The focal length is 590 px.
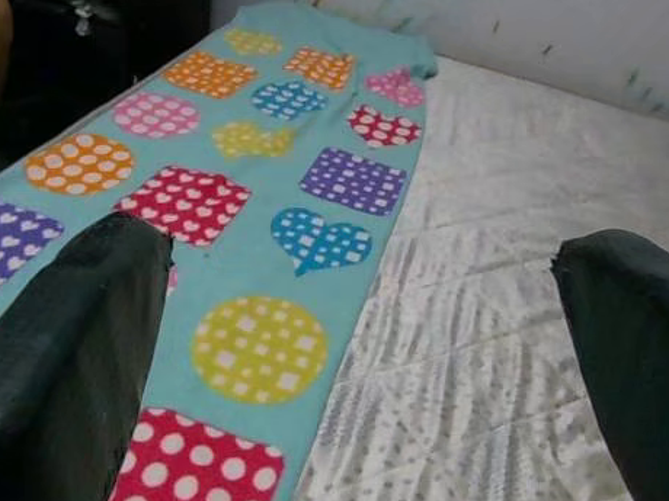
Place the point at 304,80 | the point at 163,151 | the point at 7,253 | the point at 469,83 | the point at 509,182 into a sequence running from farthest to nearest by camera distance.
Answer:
the point at 469,83, the point at 304,80, the point at 509,182, the point at 163,151, the point at 7,253

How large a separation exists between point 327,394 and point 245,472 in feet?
0.355

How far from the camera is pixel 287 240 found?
2.341 ft

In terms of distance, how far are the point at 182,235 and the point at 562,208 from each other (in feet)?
1.820

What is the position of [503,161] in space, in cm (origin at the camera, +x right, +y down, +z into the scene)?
(27.3, -14.4, 96.4)

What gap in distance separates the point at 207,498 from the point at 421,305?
0.313 metres

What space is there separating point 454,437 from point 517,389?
0.318 ft

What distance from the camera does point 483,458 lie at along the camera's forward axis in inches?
21.11

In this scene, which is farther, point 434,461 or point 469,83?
point 469,83

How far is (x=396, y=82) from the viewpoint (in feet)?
3.629

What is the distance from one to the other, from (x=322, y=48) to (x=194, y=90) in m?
0.323

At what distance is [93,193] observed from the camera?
713 millimetres

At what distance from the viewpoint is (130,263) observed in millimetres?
79

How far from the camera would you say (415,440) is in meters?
0.537

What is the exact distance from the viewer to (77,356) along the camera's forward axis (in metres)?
0.064

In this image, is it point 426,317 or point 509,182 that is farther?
point 509,182

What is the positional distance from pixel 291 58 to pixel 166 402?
76.5 cm

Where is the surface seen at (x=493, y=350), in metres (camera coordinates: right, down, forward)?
(0.168, 0.106, 0.639)

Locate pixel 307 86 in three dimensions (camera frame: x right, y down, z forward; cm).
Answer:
(-4.8, -28.8, 102.6)

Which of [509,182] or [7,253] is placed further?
[509,182]

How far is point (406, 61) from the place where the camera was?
46.18 inches

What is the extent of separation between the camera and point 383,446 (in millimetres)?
527

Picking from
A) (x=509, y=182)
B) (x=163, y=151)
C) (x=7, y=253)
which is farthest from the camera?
(x=509, y=182)
